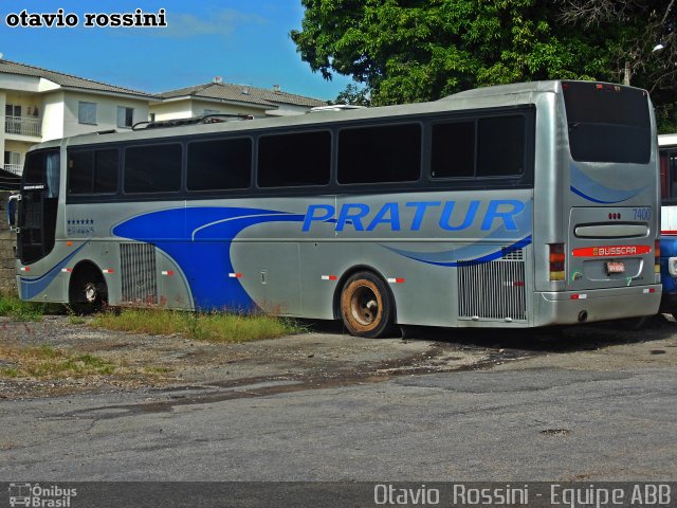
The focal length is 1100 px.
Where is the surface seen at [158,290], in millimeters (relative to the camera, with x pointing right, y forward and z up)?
(-3184, 19500, -644)

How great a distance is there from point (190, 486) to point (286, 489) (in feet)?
1.98

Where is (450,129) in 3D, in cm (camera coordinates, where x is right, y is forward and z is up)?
(154, 1521, 171)

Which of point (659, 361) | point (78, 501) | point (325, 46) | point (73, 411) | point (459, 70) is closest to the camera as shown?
point (78, 501)

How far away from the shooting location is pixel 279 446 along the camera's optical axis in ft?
26.9

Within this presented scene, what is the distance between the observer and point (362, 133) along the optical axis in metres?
16.4

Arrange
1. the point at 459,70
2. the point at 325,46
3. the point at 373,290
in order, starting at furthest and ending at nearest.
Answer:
the point at 325,46 → the point at 459,70 → the point at 373,290

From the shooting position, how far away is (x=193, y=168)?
18812 mm

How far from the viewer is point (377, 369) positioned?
13211 millimetres

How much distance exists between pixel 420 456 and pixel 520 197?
7136 millimetres

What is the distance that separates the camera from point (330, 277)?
16.8 metres

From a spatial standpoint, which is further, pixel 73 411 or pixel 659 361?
pixel 659 361

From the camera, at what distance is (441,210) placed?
15258mm

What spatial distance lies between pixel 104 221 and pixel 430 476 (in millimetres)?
14306

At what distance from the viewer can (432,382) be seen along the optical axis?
38.2 ft

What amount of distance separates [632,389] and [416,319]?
17.3 ft

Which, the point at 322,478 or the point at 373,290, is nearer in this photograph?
the point at 322,478

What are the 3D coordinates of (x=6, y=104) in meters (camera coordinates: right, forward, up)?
(-20.02, 66.69, 9.04)

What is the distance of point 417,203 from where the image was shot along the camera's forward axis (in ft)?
51.0

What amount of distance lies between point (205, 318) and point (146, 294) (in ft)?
8.30

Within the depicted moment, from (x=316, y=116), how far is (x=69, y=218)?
645cm

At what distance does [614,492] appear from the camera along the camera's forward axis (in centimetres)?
662

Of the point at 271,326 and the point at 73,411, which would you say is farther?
the point at 271,326
